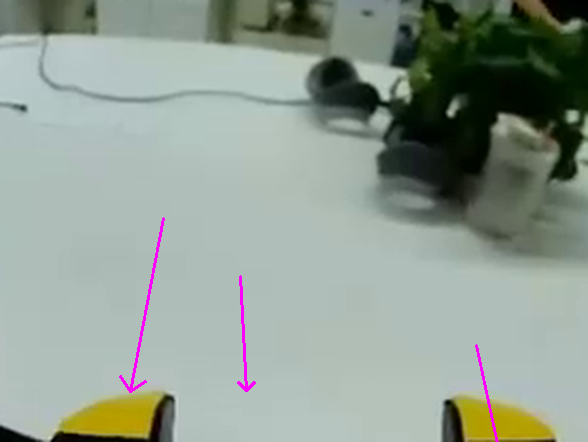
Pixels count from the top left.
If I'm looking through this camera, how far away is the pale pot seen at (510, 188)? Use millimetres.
474 millimetres.
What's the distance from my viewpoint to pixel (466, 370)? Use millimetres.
It's 343 millimetres away.
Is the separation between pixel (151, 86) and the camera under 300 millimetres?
No.
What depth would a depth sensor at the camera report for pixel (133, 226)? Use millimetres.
Somewhere near 449 millimetres.
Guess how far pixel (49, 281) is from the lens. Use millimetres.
Looks like 365 millimetres.
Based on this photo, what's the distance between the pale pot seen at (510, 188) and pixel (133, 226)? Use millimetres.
Around 420 millimetres, point to point.
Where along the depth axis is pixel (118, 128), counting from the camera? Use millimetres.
It's 630 millimetres away.
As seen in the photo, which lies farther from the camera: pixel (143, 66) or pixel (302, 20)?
Farther: pixel (302, 20)
